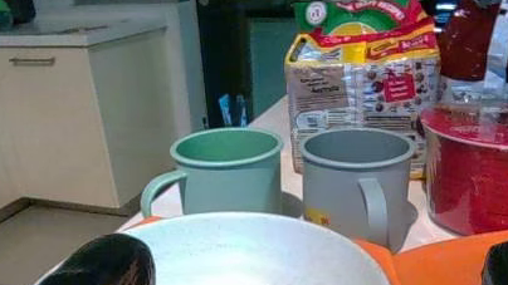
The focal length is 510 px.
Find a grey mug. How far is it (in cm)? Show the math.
Position in the image: (353, 167)
Opposite edges: (303, 189), (406, 189)
Size in pixels = 406 - 303 = 103 px
Real size: about 7.1 cm
Depth = focal length * real size / size in pixels = 510 * 7.1 / 103 = 35.2 cm
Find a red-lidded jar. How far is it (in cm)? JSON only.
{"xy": [502, 167], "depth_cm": 34.5}
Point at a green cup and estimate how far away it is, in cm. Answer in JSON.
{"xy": [228, 167], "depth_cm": 34.0}
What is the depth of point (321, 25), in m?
0.537
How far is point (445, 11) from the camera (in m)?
0.532
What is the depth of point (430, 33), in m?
0.447
